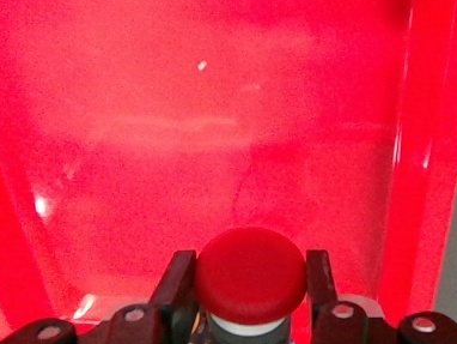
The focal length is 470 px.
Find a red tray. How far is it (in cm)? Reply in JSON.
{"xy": [170, 38], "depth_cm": 21.7}
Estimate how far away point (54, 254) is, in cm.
29.0
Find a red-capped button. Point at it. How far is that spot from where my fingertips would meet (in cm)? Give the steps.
Where the fingertips would meet: pixel (252, 297), depth ≈ 16.4 cm
Red-capped button: pixel (249, 269), depth ≈ 14.9 cm
Forward = object depth - fingertip depth = 14.9 - 16.4 = -1.5 cm
Right of the fingertips ≈ 0.0 cm
Down from the fingertips ≈ -1.5 cm
Total distance = √(forward² + right² + down²) = √((-1.5)² + 0.0² + (-1.5)²) = 2.1 cm
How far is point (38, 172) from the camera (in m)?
0.259
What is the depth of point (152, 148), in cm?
24.7
